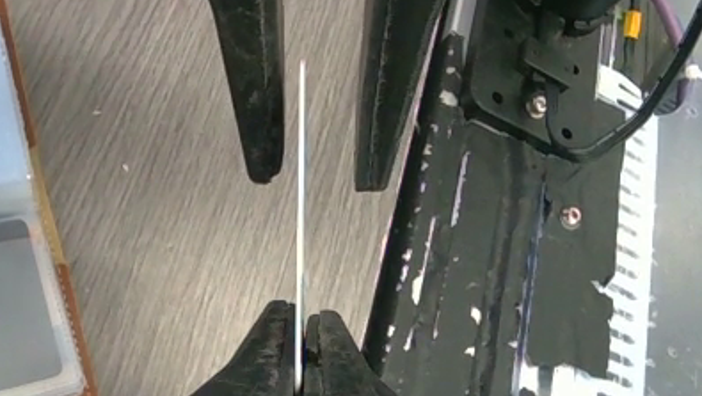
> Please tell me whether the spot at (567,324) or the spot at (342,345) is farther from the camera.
spot at (567,324)
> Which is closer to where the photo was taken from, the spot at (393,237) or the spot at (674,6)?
spot at (393,237)
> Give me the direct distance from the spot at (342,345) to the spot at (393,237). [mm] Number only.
205
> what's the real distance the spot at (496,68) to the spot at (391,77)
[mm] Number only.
257
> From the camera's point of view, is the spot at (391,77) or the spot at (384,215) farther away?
spot at (384,215)
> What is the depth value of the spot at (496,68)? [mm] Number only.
369
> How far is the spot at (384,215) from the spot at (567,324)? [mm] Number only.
95
